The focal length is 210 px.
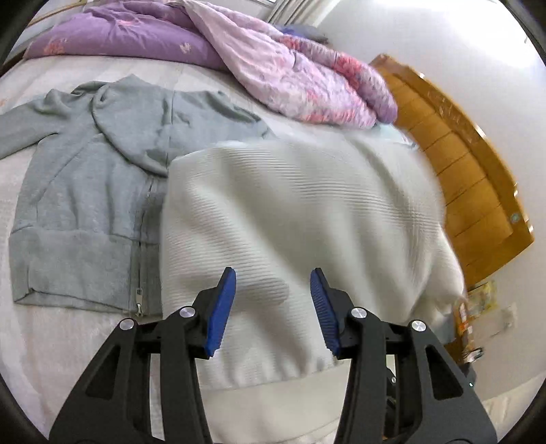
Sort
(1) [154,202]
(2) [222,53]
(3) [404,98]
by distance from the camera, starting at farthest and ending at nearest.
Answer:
(3) [404,98], (2) [222,53], (1) [154,202]

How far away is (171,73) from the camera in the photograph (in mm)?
405

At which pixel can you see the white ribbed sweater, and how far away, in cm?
(300,212), 14.9 cm

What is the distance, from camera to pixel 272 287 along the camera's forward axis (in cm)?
13.3

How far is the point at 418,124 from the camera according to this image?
100.3 centimetres

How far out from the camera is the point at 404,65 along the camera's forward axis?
3.447 feet

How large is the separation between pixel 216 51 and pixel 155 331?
2.258ft

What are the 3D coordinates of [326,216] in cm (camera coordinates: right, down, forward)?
(4.0, -0.3, 14.9)

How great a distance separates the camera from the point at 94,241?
0.163 m

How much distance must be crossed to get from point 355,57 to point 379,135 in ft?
4.853

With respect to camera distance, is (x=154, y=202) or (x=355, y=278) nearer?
(x=355, y=278)

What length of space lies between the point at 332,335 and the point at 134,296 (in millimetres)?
190

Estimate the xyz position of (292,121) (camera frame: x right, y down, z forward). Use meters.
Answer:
(0.062, -0.297, 0.576)

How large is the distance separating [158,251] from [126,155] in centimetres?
14.1

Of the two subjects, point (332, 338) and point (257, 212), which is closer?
point (332, 338)

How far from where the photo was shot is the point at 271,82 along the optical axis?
0.514m

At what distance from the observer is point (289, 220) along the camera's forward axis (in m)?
0.149

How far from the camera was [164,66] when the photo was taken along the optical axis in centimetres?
40.7
